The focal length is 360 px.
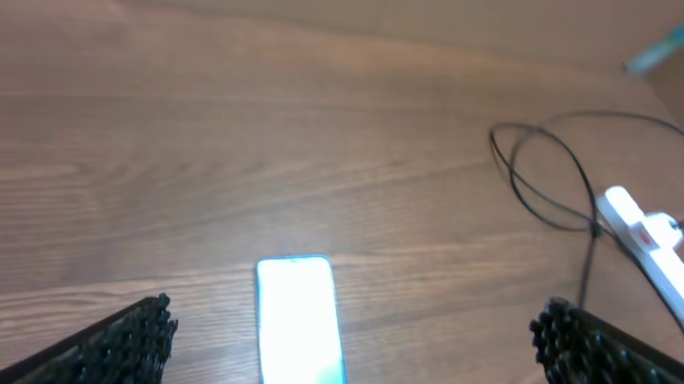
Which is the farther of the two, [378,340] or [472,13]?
[472,13]

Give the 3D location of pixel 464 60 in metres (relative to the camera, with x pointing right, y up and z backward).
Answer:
(0.225, 0.242, -0.654)

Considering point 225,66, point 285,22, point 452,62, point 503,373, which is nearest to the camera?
point 503,373

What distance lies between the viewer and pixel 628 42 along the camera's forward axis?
77.3 centimetres

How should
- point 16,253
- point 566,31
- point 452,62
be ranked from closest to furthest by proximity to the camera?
point 16,253 → point 452,62 → point 566,31

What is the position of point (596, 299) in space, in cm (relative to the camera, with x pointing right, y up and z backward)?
(34.8, -14.8, -48.7)

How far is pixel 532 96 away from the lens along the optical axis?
0.668 m

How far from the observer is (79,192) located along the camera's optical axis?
1.119 feet

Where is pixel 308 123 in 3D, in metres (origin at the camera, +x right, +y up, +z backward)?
(-0.043, 0.090, -0.470)

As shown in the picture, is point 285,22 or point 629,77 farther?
point 629,77

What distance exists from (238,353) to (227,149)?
219 mm

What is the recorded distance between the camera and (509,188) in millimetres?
534

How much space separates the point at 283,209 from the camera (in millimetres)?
401

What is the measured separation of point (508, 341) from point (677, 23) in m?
0.820

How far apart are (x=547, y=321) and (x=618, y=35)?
3.025 ft

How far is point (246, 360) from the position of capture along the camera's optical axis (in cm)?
32.1

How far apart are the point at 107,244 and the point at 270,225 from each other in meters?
0.151

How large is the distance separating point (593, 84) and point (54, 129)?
0.951 metres

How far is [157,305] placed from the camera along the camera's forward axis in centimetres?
8.8

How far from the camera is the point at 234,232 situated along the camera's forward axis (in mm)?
371

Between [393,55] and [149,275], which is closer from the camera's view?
[149,275]

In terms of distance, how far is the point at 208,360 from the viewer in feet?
1.022

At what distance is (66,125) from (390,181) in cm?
36.6
